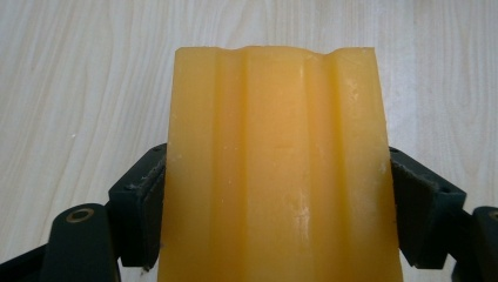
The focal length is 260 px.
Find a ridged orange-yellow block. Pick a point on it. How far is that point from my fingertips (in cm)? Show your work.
Where the fingertips would meet: pixel (270, 158), depth ≈ 11.4 cm
Ridged orange-yellow block: pixel (278, 199), depth ≈ 7.3 cm
Forward = object depth - fingertip depth = 7.3 - 11.4 = -4.1 cm
Right of the fingertips ≈ -0.1 cm
Down from the fingertips ≈ 0.9 cm
Distance = √(forward² + right² + down²) = √((-4.1)² + (-0.1)² + 0.9²) = 4.2 cm
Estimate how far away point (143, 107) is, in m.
0.206
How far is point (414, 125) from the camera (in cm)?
18.8
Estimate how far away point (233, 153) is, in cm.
7.6
